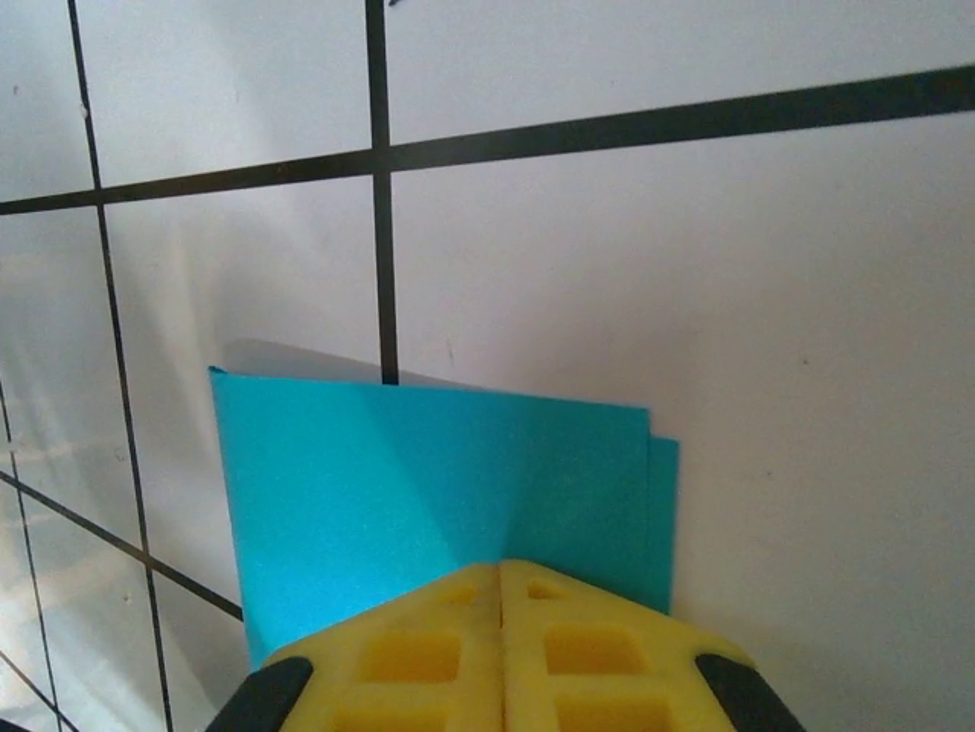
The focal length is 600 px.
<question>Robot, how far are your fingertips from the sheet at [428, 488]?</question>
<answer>2.0 cm</answer>
